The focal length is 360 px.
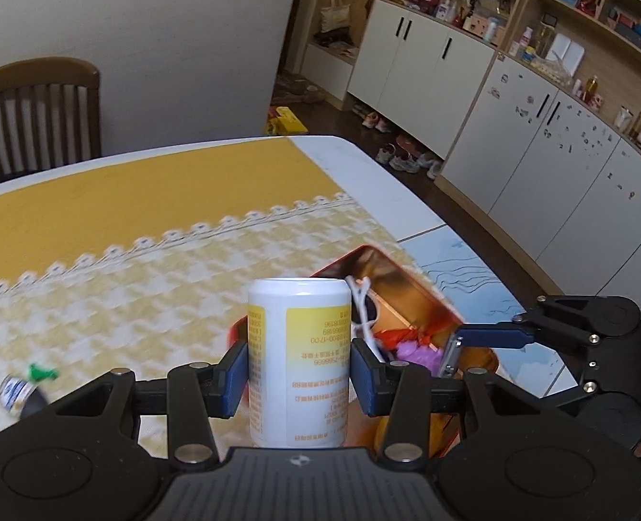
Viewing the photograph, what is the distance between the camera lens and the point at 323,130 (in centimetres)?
232.9

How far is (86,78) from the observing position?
66.5 cm

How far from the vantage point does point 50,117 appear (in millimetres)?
745

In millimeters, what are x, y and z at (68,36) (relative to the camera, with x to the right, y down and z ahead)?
(-697, -637, 671)

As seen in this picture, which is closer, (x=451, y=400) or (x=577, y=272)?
(x=451, y=400)

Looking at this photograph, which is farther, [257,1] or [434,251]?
[257,1]

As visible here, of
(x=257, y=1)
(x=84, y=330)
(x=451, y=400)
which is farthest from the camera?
(x=257, y=1)

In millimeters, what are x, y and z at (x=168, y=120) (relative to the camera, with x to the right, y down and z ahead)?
(-526, -494, 1111)

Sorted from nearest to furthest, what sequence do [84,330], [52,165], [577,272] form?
1. [84,330]
2. [52,165]
3. [577,272]

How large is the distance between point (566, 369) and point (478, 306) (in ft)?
0.571

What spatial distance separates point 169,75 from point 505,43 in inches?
68.21

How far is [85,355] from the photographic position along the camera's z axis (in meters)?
0.259

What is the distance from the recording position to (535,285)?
1.791 metres

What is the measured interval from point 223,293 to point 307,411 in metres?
0.251

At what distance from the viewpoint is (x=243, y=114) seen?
4.262 feet

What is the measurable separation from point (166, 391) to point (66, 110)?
1.052 m

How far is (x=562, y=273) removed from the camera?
166.9 cm

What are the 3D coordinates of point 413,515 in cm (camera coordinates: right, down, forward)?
(1.5, 4.0, 4.5)

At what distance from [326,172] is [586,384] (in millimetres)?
475

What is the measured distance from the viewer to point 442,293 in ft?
1.444

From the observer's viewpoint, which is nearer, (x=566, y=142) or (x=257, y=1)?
(x=257, y=1)

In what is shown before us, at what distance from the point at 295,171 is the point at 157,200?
0.210 metres

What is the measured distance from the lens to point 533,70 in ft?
4.767
